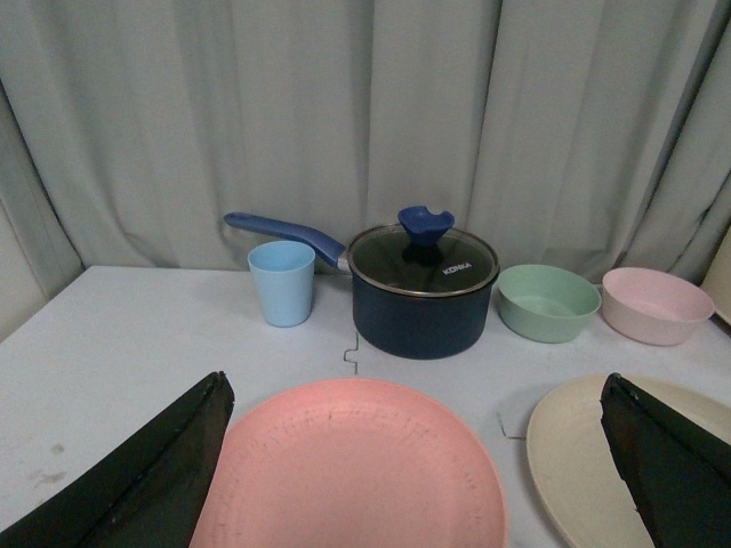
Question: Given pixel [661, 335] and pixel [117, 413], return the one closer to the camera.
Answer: pixel [117, 413]

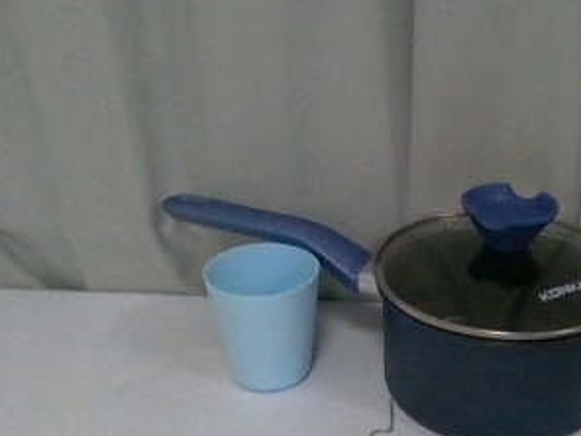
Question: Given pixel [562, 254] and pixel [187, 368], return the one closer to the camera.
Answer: pixel [562, 254]

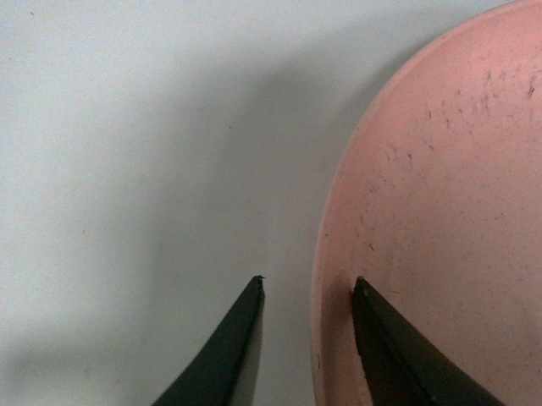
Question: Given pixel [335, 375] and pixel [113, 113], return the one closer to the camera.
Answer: pixel [335, 375]

